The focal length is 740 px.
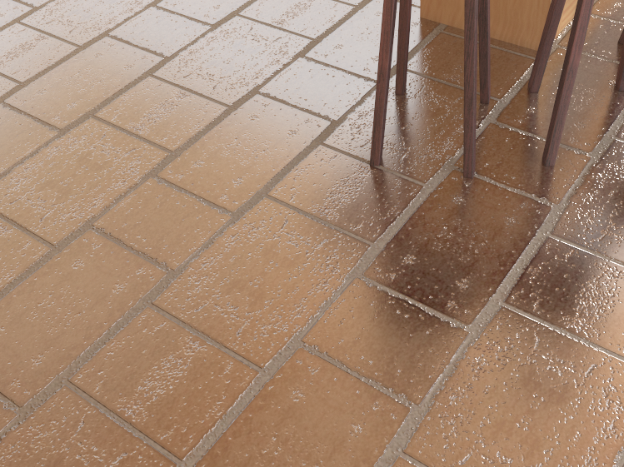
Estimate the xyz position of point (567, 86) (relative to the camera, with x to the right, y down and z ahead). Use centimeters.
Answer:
(75, -43, 215)

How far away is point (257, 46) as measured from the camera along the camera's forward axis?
9.73ft

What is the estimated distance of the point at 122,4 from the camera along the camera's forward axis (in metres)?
3.30

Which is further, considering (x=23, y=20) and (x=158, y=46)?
(x=23, y=20)

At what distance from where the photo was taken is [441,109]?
2.58 meters

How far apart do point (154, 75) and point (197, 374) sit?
142 centimetres

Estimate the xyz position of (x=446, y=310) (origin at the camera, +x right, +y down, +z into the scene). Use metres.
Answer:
(0.36, 0.21, 1.97)

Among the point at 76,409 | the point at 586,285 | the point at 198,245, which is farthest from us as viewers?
the point at 198,245

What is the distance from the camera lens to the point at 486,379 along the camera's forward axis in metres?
1.81

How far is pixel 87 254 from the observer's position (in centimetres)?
223

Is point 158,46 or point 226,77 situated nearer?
point 226,77

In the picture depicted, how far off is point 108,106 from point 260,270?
1.05m

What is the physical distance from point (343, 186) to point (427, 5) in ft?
3.45

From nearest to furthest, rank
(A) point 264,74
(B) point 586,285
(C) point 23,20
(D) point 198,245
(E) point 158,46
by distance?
(B) point 586,285 → (D) point 198,245 → (A) point 264,74 → (E) point 158,46 → (C) point 23,20

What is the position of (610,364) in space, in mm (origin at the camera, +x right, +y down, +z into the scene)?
(738, 324, 1806)

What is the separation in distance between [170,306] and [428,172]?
0.91 metres

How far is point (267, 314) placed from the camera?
2.01 metres

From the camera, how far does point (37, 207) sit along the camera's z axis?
7.87 feet

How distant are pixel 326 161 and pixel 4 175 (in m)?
1.09

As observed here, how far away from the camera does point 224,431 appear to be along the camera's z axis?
178 centimetres

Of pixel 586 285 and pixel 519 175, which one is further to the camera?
pixel 519 175

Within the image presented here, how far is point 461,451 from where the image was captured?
1.68 metres

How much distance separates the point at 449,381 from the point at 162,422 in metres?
0.71
